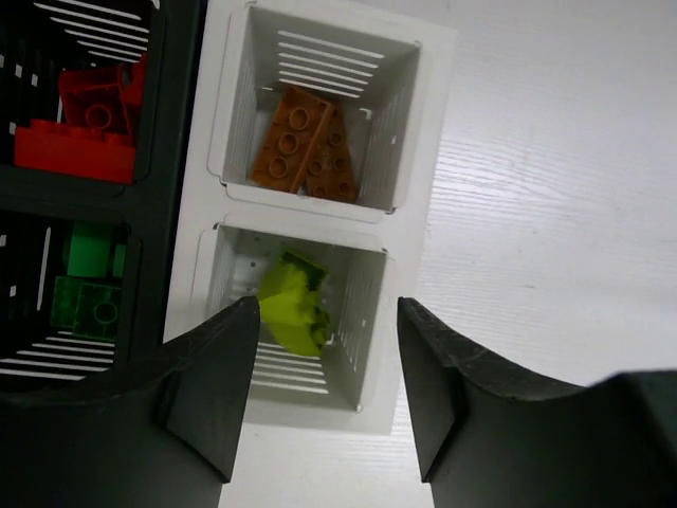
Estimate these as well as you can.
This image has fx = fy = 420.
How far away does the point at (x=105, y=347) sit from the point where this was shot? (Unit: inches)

9.3 inches

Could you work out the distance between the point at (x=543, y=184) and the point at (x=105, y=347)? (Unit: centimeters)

33.1 centimeters

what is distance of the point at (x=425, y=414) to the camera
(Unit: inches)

3.9 inches

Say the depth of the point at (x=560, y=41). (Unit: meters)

0.322 meters

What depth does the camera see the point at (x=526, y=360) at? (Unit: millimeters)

341 millimeters

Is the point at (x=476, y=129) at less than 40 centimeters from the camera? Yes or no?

yes

